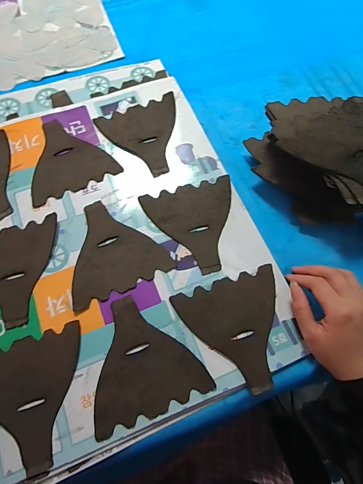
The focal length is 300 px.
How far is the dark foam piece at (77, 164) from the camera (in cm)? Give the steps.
Opposite edges: (34, 171), (123, 171)
Physical size ~ 13.3 cm
Size in pixels = 123 - 34 = 89 px
Depth = focal length * physical size / size in pixels = 300 * 13.3 / 89 = 44.8 cm
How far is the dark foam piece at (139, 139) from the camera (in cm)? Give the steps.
Opposite edges: (153, 100), (153, 177)
Physical size ~ 11.9 cm
Size in pixels = 177 - 100 = 77 px
Depth = focal length * physical size / size in pixels = 300 * 11.9 / 77 = 46.4 cm
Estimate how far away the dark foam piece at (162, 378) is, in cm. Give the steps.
Opposite edges: (130, 296), (130, 429)
Physical size ~ 15.3 cm
Size in pixels = 429 - 296 = 133 px
Depth = focal length * physical size / size in pixels = 300 * 15.3 / 133 = 34.5 cm
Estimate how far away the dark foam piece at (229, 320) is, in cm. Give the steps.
Opposite edges: (259, 266), (258, 393)
Physical size ~ 15.1 cm
Size in pixels = sqrt((259 - 258)**2 + (393 - 266)**2) = 127 px
Depth = focal length * physical size / size in pixels = 300 * 15.1 / 127 = 35.7 cm
